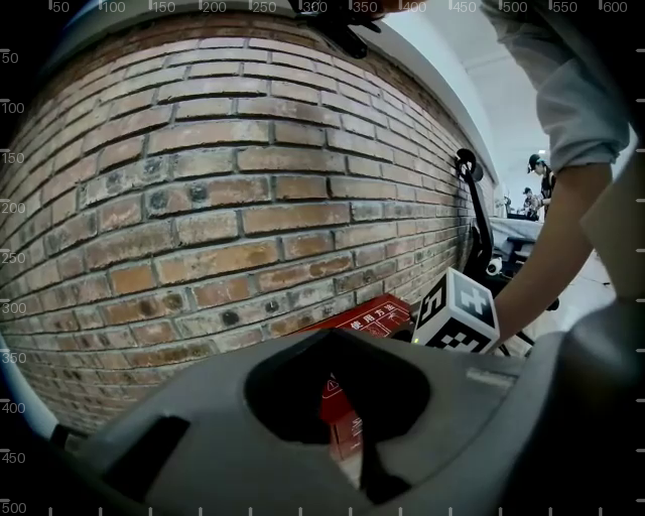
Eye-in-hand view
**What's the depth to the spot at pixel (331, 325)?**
330 mm

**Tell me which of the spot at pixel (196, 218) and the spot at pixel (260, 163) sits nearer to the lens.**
the spot at pixel (196, 218)

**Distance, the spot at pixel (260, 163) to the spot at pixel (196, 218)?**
151 mm

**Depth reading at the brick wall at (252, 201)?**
251 mm

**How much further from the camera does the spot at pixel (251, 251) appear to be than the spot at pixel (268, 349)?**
195 mm

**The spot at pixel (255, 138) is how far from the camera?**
229 mm

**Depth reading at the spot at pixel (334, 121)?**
294 mm

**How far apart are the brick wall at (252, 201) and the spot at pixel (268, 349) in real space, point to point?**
255 mm

